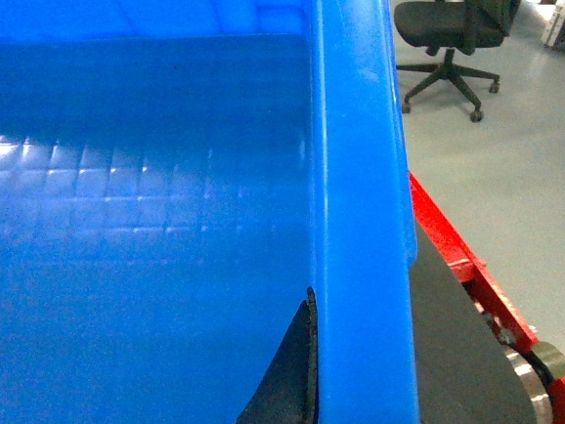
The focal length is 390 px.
Operator: Where along the depth axis is the spot at <330, 400>, counting from the camera?
Robot: approx. 6.2 centimeters
Operator: Taking depth into account, what's the distance between the spot at <427, 227> and the spot at <360, 230>?
Robot: approx. 42.4 centimeters
Operator: What distance is the spot at <360, 230> from the camera at?
Robot: approx. 6.8 centimeters
Operator: What's the camera's distance to the spot at <362, 73>?
Robot: approx. 8.1 centimeters
Operator: The spot at <150, 182> — depth?
Robot: approx. 25.4 centimeters
Operator: What's the depth to the spot at <546, 400>?
Robot: approx. 34.7 centimeters
Operator: What's the z-distance of the spot at <62, 390> from the camera?
Robot: approx. 21.2 centimeters
Operator: Now find how far the spot at <62, 390> is from the spot at <546, 400>.
Robot: approx. 39.4 centimeters
